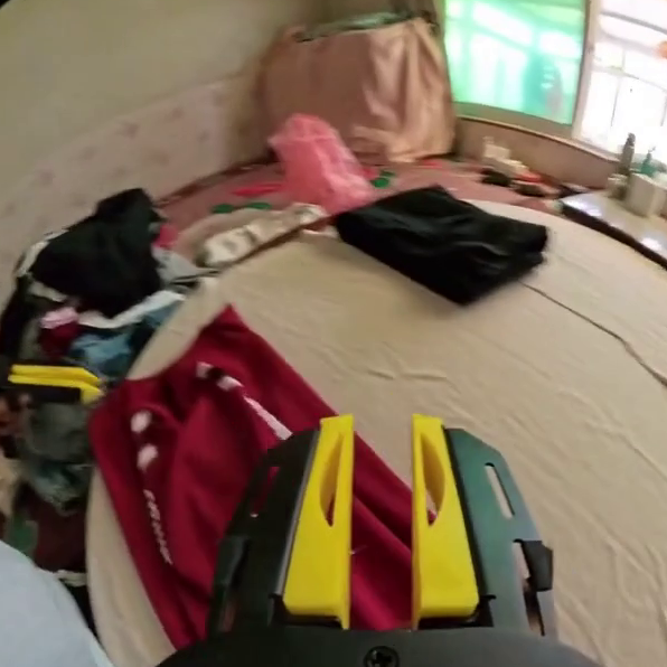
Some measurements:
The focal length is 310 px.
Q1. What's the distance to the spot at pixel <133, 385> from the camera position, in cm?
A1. The camera is 36.6 centimeters from the spot at pixel <133, 385>.

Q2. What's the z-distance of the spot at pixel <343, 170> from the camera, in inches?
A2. 33.8 inches or so.

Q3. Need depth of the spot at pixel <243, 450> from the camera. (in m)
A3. Roughly 0.286 meters.

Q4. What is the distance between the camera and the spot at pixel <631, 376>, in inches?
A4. That's 11.5 inches.

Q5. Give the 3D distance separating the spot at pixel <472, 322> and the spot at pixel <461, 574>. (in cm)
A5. roughly 38.2 centimeters

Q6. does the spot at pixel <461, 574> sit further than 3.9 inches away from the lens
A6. No

